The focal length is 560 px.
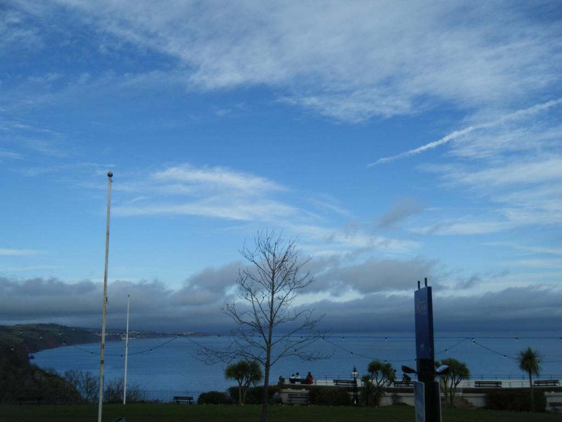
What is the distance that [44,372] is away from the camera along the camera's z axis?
68.0 metres

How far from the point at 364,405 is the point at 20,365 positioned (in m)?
47.6

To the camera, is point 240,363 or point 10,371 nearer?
point 240,363

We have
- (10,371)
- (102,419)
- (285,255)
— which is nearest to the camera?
(285,255)

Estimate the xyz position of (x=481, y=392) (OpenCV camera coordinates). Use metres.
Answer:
(13.86, 12.57, 38.59)

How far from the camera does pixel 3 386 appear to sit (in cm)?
5500

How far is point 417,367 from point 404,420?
14.0 meters

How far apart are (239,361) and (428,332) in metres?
24.3

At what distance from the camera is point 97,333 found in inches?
1537

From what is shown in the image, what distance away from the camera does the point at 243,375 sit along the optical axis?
35.4 m

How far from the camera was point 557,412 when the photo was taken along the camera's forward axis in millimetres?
31578

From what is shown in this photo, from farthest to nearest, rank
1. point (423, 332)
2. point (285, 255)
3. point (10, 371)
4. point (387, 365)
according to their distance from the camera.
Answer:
point (10, 371) → point (387, 365) → point (285, 255) → point (423, 332)

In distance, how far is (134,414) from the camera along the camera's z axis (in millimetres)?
26141

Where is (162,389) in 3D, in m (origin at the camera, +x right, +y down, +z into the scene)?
(-16.65, 24.96, 78.06)

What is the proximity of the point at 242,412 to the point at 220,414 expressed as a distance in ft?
4.22

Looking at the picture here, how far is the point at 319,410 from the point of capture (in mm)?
29062

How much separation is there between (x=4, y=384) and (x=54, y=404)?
80.0 feet

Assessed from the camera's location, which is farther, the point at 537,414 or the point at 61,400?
the point at 61,400

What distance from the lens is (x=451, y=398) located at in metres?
35.4

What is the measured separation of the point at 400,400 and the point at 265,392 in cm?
2384

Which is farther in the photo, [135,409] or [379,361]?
[379,361]

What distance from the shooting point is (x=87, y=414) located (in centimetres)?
2628

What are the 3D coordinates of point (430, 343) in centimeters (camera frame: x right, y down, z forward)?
(323, 286, 1202)
